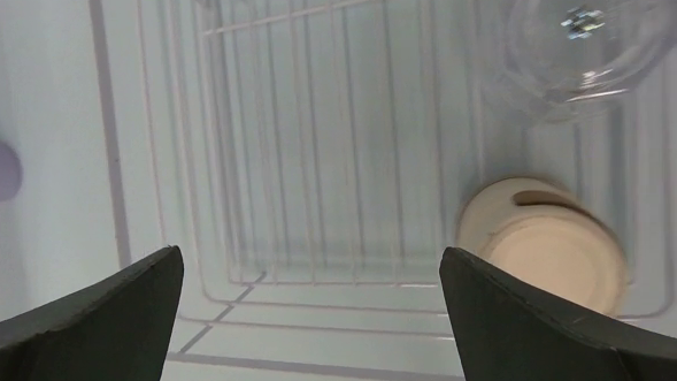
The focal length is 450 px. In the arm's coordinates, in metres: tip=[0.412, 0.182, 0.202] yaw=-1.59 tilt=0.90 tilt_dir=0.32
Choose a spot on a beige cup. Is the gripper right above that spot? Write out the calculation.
Beige cup: pixel (522, 223)
Spot straight below the gripper: (413, 216)
Gap right in the picture ~ 0.067 m
Gap up in the picture ~ 0.006 m
Picture right, in the arm's axes = (cos(yaw), sin(yaw)) = (cos(-1.59), sin(-1.59)) = (-0.019, -1.000)
Picture up, in the arm's axes = (-sin(yaw), cos(yaw)) = (1.000, -0.019)
Move = gap right * picture right + gap up * picture up = 0.067 * (-0.019, -1.000) + 0.006 * (1.000, -0.019) = (0.005, -0.067) m
Goal = tip + move = (0.412, 0.182) + (0.005, -0.067) = (0.417, 0.115) m
Distance to move = sqrt(0.005**2 + (-0.067)**2) = 0.067 m
Lined up (within 0.02 m)? 0.067 >= 0.02, so no
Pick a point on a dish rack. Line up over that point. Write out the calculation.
Dish rack: pixel (338, 131)
Spot straight below the gripper: (413, 216)
Gap right in the picture ~ -0.053 m
Gap up in the picture ~ 0.061 m
Picture right, in the arm's axes = (cos(yaw), sin(yaw)) = (cos(-1.59), sin(-1.59)) = (-0.019, -1.000)
Picture up, in the arm's axes = (-sin(yaw), cos(yaw)) = (1.000, -0.019)
Move = gap right * picture right + gap up * picture up = -0.053 * (-0.019, -1.000) + 0.061 * (1.000, -0.019) = (0.062, 0.052) m
Goal = tip + move = (0.412, 0.182) + (0.062, 0.052) = (0.474, 0.234) m
Distance to move = sqrt(0.062**2 + 0.052**2) = 0.081 m
Lined up before moving (within 0.02 m)? 0.081 >= 0.02, so no
